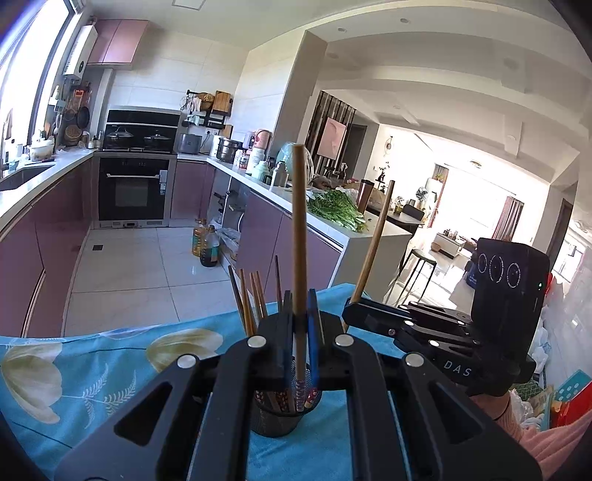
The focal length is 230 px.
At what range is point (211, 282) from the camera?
1616mm

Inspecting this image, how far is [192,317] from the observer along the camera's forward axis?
1242mm

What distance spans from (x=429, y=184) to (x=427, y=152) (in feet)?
2.78

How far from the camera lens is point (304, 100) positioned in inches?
66.69

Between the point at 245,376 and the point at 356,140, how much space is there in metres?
4.66

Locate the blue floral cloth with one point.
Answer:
(74, 370)

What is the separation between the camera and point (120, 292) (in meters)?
1.17

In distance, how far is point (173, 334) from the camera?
29.9 centimetres

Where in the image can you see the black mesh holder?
(276, 418)

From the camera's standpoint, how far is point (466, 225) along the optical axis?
13.997 feet

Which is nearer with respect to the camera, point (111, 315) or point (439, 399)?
point (439, 399)

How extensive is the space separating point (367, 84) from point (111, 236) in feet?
11.38

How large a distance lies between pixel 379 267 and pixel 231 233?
1260 millimetres

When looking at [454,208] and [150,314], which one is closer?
[150,314]

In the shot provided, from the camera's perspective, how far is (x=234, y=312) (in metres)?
0.39

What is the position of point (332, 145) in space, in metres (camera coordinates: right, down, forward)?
(0.574, -1.577, 3.585)

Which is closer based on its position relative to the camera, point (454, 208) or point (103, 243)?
point (103, 243)

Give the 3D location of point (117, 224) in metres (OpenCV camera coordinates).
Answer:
(-1.856, -0.149, 1.787)

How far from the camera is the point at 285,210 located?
121.4 centimetres
